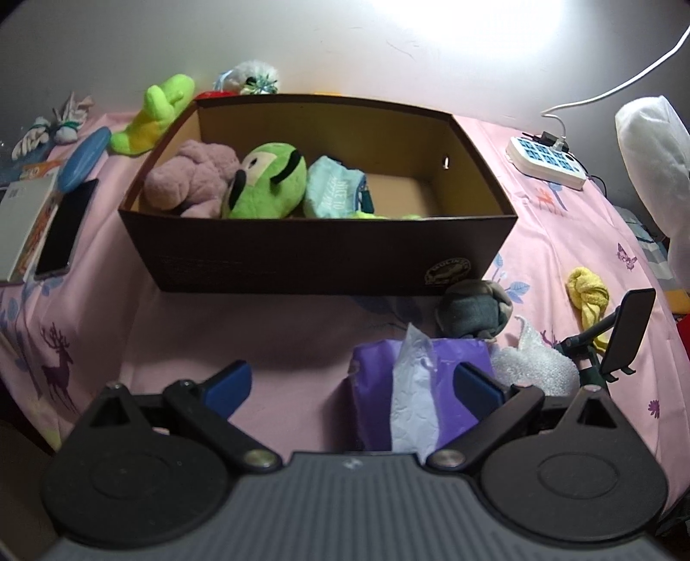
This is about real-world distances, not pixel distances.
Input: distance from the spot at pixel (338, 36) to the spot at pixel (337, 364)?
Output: 56.2 cm
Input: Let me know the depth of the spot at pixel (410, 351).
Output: 18.9 cm
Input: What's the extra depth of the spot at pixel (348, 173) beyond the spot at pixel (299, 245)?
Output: 16.3 cm
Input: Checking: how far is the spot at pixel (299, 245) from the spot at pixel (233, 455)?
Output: 18.2 cm
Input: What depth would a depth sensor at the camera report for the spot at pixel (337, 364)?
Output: 26.7 cm
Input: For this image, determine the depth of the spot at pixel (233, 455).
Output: 6.0 cm
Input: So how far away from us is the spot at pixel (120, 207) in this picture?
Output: 19.2 cm
